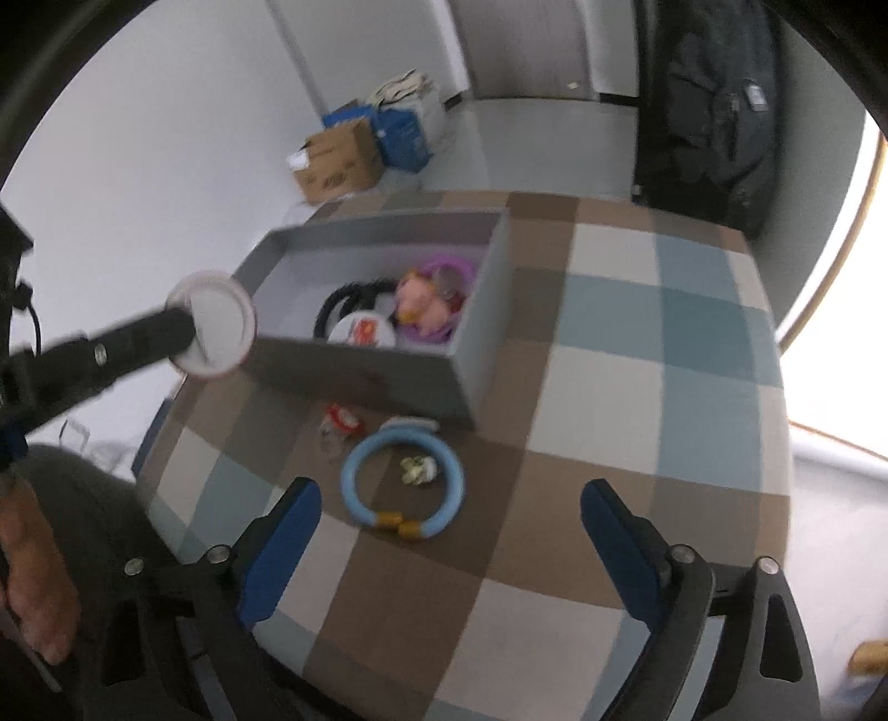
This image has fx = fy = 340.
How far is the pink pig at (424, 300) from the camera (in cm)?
20.1
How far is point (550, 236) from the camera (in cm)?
23.3
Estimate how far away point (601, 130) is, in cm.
122.9
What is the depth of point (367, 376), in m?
0.148
